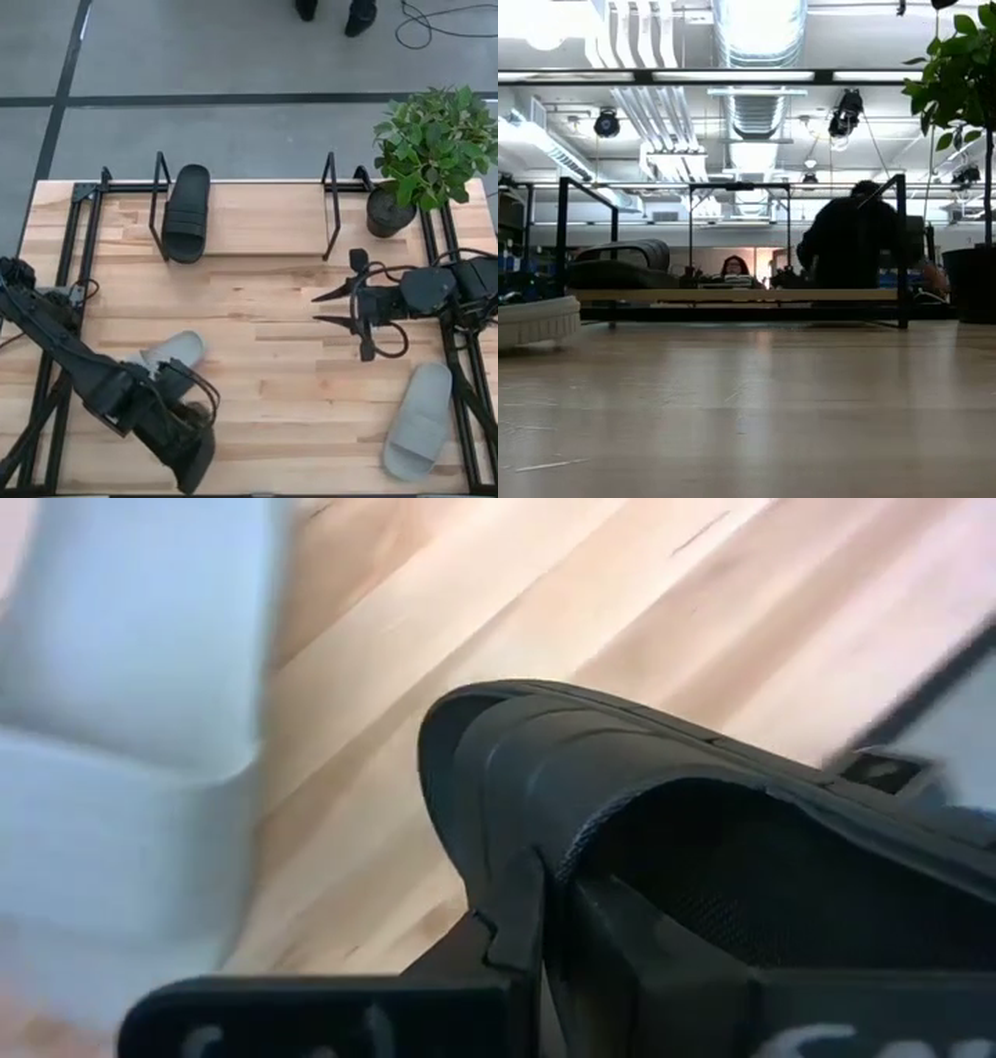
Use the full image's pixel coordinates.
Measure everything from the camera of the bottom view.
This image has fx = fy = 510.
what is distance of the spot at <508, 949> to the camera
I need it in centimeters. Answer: The depth is 6.3 cm.
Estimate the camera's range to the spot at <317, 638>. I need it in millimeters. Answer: Maybe 224 mm.
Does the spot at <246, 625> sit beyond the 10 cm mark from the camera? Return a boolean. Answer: True
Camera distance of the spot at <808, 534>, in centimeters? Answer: About 26.4 cm from the camera.
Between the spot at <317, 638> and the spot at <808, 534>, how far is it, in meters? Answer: Around 0.256 m, point to point.
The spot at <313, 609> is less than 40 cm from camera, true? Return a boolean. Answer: True
